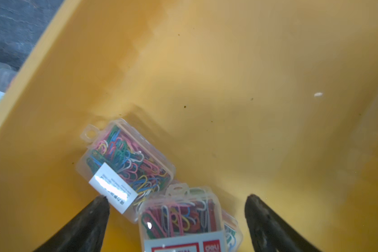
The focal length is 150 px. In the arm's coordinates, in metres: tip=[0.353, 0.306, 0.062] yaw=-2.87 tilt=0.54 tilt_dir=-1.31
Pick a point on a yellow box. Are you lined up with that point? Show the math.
Yellow box: pixel (23, 122)
Where the gripper would land: (177, 179)
Gap right in the picture ≈ -0.088 m
Gap up in the picture ≈ 0.045 m
Picture right, in the arm's axes = (cos(yaw), sin(yaw)) = (cos(-2.87), sin(-2.87)) = (-0.963, -0.268)
Picture up, in the arm's axes = (-sin(yaw), cos(yaw)) = (0.268, -0.963)
Move = gap right × picture right + gap up × picture up = -0.088 × (-0.963, -0.268) + 0.045 × (0.268, -0.963) = (0.097, -0.020) m
Target = tip + move = (0.353, 0.306) + (0.097, -0.020) = (0.450, 0.286) m
Distance to move = √(0.097² + (-0.020)²) = 0.099 m
Lined up (within 0.02 m)? 0.099 ≥ 0.02, so no
